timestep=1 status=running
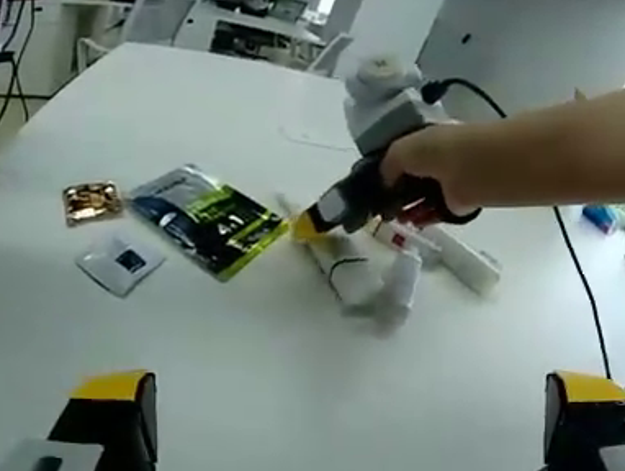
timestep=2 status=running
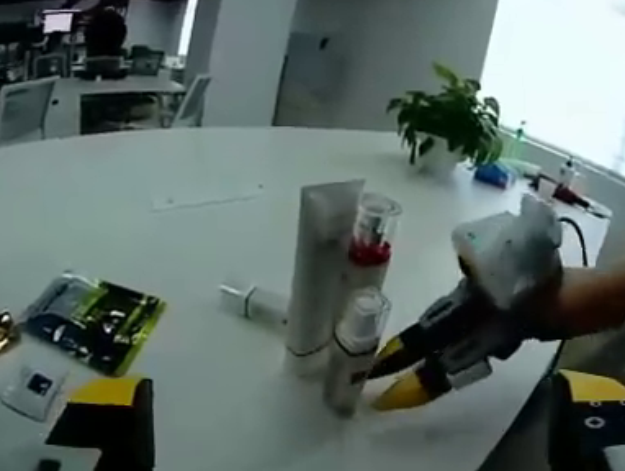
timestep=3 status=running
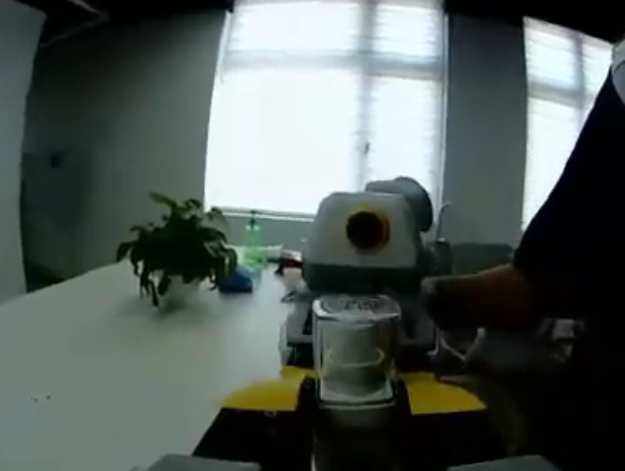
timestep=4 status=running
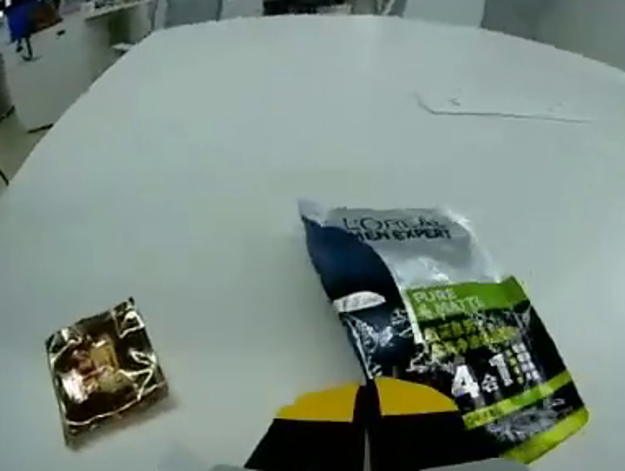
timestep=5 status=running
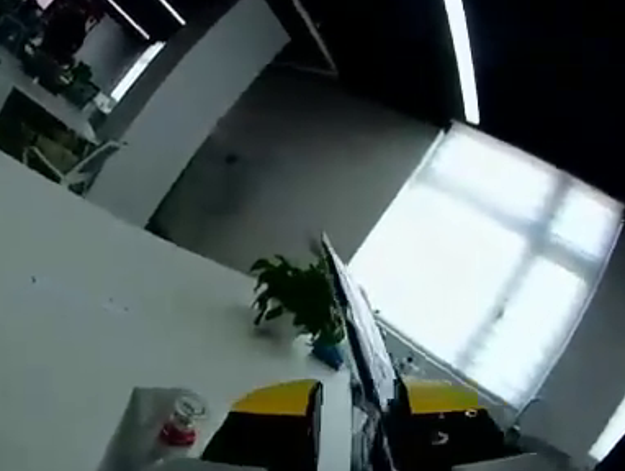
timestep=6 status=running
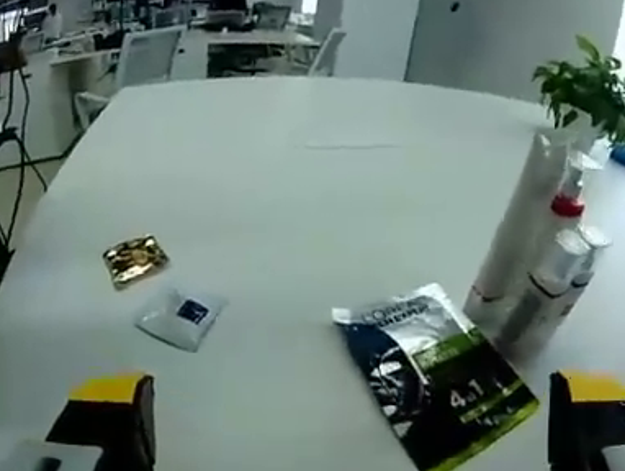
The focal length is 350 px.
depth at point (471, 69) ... 288.3 cm
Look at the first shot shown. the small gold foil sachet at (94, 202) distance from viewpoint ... 31.2 cm
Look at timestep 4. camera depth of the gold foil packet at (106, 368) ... 13.7 cm
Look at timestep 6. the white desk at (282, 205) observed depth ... 43.0 cm
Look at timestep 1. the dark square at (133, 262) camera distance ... 27.8 cm
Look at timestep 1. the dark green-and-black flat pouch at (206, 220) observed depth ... 34.9 cm
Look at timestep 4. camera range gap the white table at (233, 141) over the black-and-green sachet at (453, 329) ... 15.2 cm
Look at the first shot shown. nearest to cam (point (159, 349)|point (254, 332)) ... point (159, 349)
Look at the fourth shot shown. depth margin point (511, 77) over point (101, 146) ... 16.8 cm
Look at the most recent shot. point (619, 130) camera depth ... 71.7 cm
